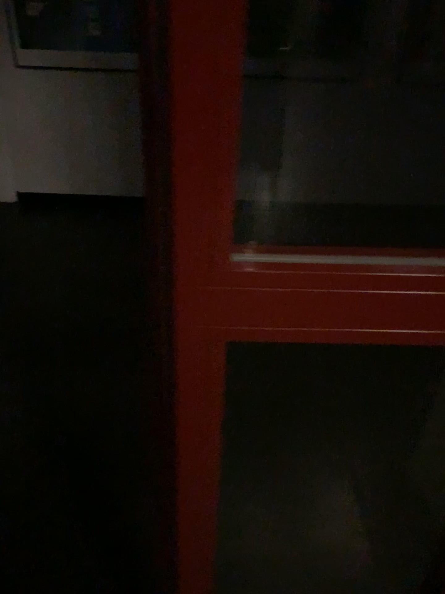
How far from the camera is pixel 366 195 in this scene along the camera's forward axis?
330cm

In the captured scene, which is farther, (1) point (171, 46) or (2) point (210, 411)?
(2) point (210, 411)

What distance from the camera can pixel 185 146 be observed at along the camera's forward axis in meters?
0.43

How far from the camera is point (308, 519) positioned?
1.46m

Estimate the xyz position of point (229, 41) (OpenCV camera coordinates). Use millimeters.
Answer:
(6, -195, 386)

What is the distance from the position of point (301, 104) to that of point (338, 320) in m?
2.74

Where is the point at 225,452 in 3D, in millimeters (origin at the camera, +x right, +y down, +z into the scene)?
(11, 552, 1682)

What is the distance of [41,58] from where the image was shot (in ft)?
9.27

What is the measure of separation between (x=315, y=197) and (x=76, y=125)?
159cm

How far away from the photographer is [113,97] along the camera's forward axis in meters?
2.94

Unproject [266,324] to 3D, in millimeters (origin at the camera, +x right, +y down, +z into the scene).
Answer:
(49, 37, 534)

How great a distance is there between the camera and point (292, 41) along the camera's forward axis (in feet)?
9.17

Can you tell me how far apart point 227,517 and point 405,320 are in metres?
1.14

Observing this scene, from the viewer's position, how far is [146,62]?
0.46 meters

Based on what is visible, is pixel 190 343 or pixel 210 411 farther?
pixel 210 411

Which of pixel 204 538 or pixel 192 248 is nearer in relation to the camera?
pixel 192 248

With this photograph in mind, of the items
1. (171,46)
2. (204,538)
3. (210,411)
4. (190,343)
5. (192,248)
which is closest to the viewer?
(171,46)

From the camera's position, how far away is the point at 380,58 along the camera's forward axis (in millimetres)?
2859

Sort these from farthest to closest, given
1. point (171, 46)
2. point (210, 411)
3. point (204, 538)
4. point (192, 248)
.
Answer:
point (204, 538), point (210, 411), point (192, 248), point (171, 46)

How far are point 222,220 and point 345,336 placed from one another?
0.65 ft

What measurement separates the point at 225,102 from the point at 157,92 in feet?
0.24

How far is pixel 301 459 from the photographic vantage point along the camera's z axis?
165cm

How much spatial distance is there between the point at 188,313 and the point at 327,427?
4.58 ft
